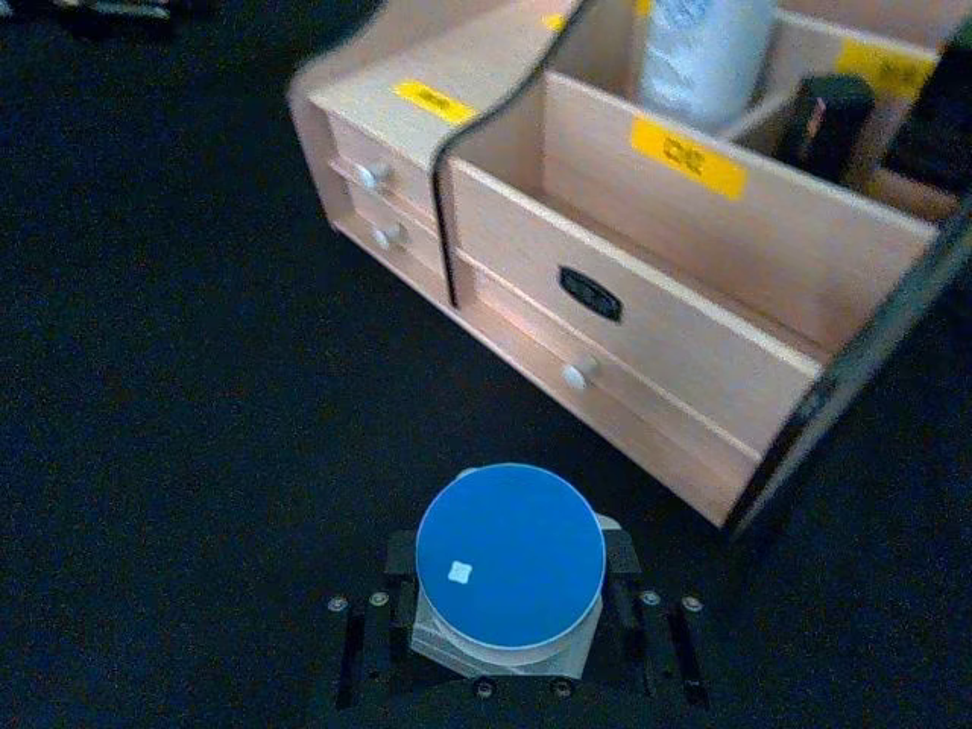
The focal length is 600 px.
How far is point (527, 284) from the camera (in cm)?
25.0
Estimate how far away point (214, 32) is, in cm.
56.5
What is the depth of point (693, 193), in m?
0.230
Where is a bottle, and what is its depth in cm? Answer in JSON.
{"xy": [706, 44], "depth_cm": 21.1}
